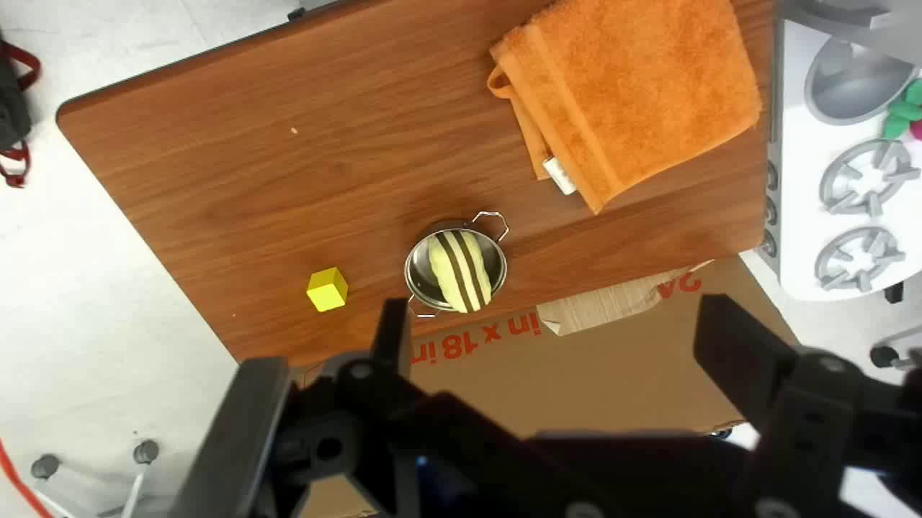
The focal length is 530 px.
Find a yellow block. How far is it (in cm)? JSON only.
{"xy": [328, 289], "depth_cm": 52.9}
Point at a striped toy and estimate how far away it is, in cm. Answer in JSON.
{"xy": [459, 270], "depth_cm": 48.6}
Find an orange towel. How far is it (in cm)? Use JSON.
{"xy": [641, 86], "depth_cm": 42.9}
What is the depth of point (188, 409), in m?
1.665
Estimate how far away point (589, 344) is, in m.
0.564
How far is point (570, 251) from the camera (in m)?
0.553
